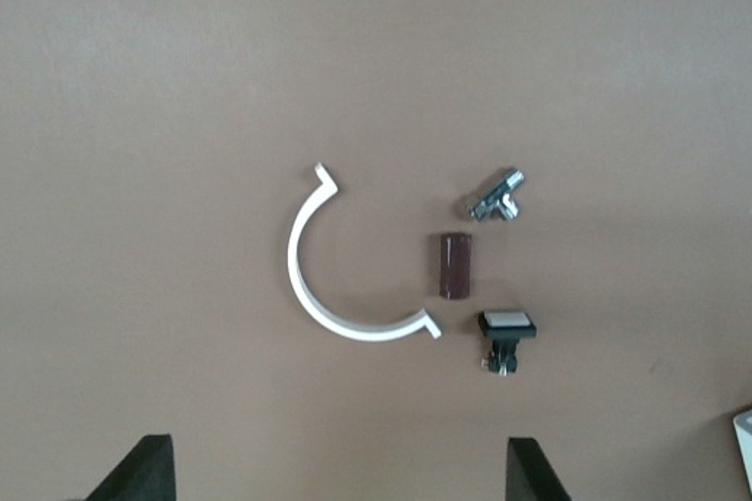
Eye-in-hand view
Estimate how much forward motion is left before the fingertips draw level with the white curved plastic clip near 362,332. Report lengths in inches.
~14.9 in

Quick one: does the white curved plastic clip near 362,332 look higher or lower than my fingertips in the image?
higher

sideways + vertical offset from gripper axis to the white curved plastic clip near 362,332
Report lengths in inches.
left 0.1 in, then down 1.8 in

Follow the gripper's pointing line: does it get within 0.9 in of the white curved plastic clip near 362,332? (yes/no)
no

